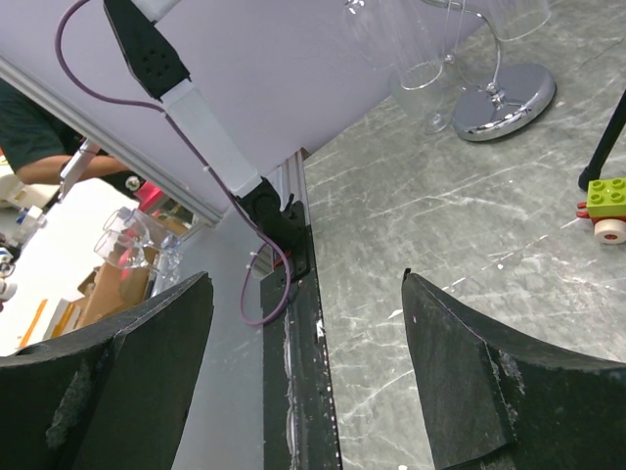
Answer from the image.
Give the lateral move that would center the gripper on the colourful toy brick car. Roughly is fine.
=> 27 centimetres right
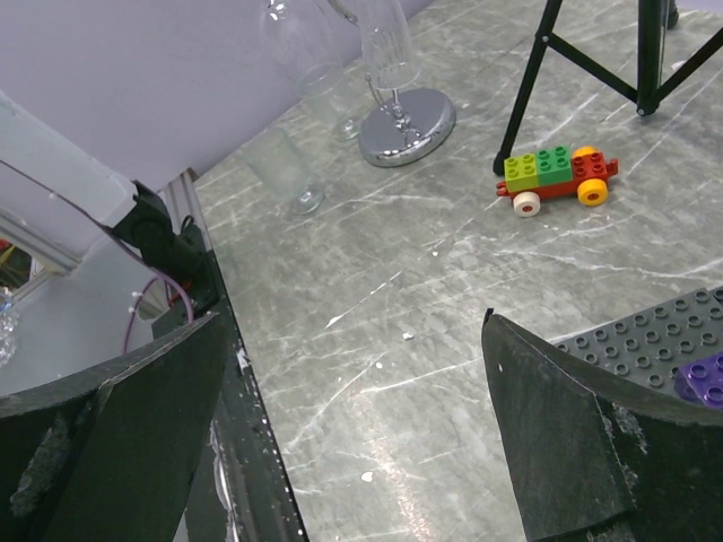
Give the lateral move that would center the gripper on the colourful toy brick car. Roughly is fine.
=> 18 centimetres right
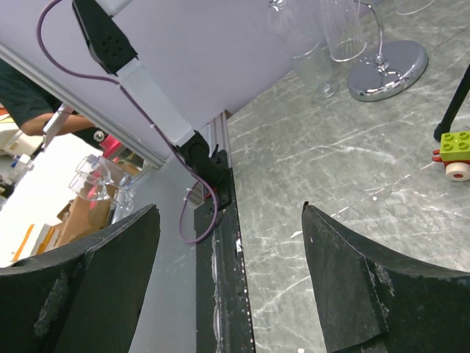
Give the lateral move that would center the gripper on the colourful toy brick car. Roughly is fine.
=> 27 centimetres right
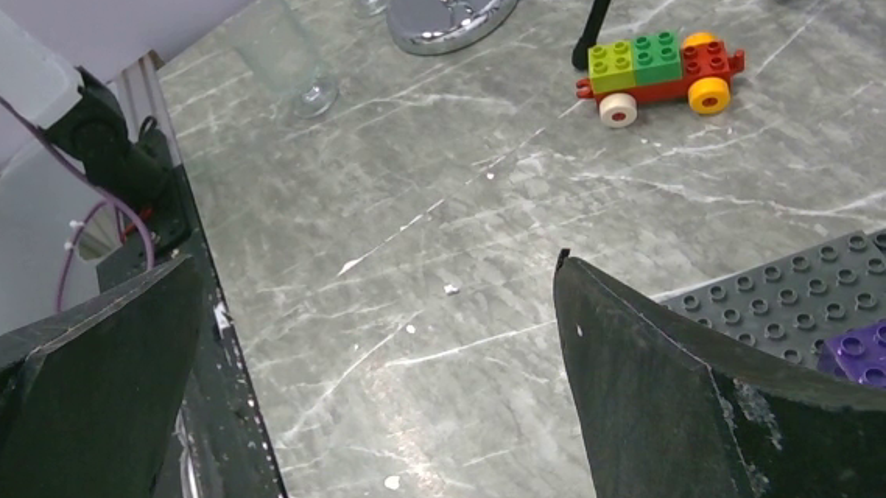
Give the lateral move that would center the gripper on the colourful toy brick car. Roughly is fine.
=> 18 centimetres right
